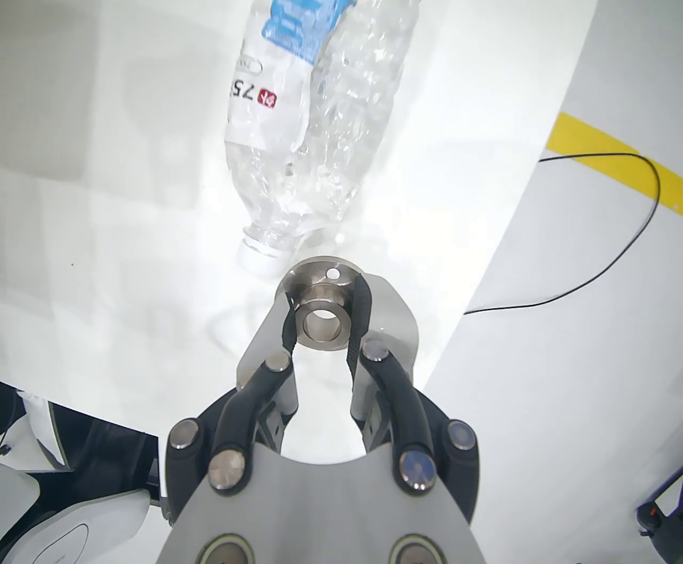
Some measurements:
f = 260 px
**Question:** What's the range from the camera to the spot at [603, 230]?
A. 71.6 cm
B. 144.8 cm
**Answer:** A. 71.6 cm

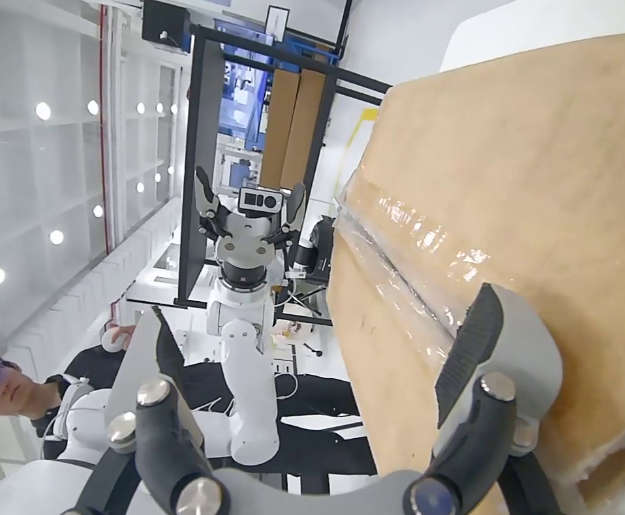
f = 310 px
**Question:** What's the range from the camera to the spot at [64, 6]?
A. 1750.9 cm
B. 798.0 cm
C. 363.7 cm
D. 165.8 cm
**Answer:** C. 363.7 cm

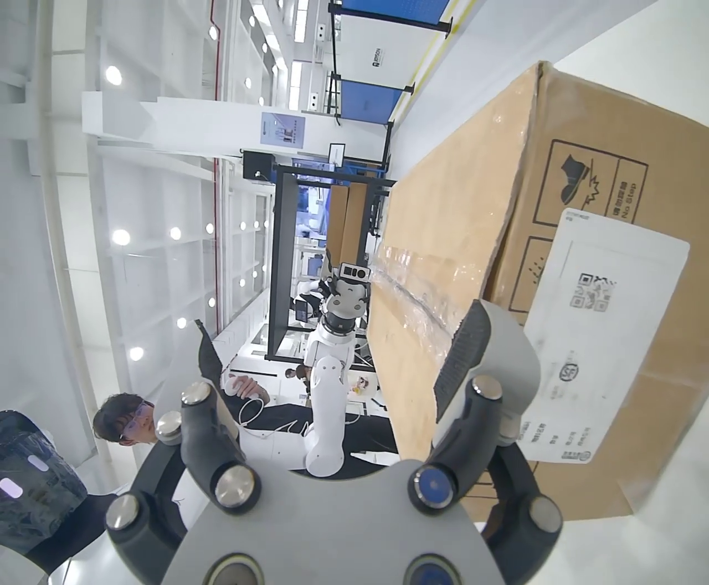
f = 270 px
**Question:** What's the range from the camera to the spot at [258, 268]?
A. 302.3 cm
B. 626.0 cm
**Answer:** B. 626.0 cm

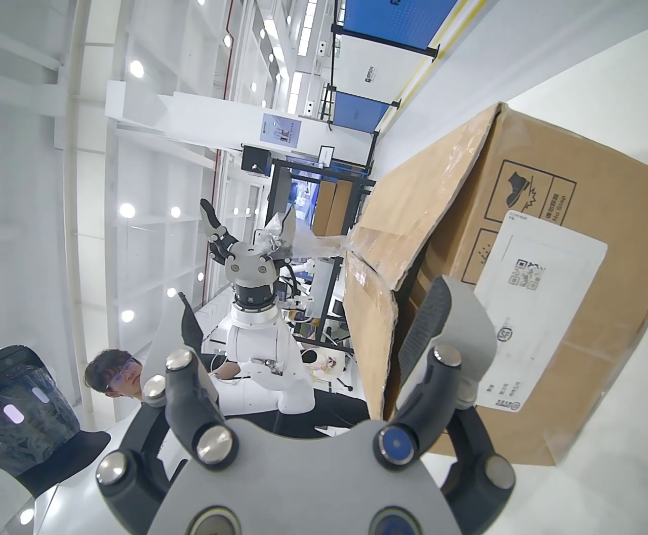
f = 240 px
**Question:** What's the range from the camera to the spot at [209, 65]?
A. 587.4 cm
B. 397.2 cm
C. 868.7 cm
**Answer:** B. 397.2 cm

